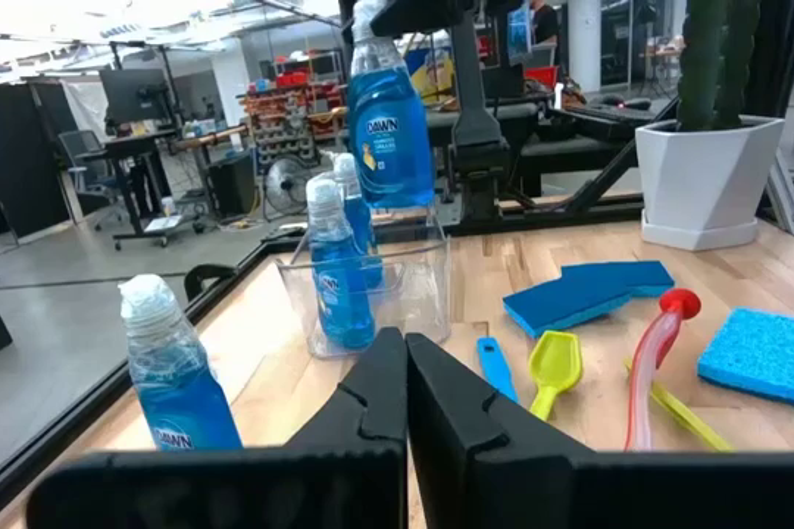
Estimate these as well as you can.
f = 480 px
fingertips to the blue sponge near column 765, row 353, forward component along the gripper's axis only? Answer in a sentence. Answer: In the pointing direction, the distance still to close between the jaws and the blue sponge near column 765, row 353 is 0.202 m.
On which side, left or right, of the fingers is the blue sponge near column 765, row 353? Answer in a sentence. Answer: To line up with the blue sponge near column 765, row 353, the gripper must shift right.
